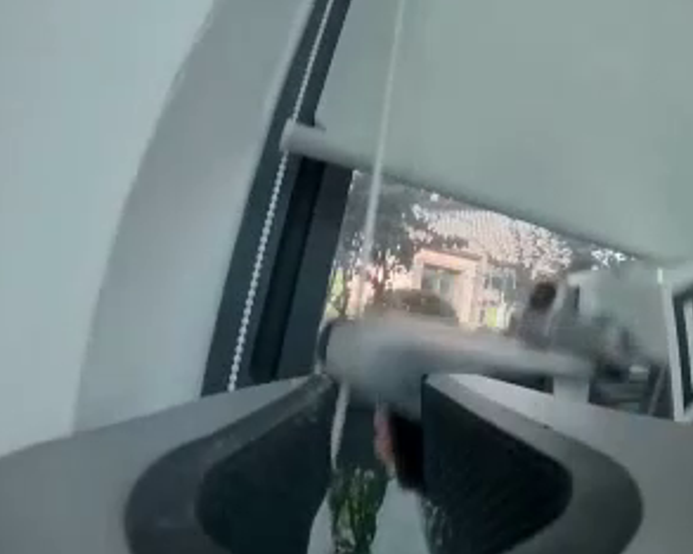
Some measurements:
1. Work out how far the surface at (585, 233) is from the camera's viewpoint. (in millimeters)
approx. 327 mm
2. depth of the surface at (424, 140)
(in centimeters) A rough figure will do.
approx. 28 cm
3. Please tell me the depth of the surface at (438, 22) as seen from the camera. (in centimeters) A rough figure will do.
approx. 29 cm
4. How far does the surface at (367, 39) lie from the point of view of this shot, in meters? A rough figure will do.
approx. 0.27 m
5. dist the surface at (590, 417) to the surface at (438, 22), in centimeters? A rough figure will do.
approx. 36 cm
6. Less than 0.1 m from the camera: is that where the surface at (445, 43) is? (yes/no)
no
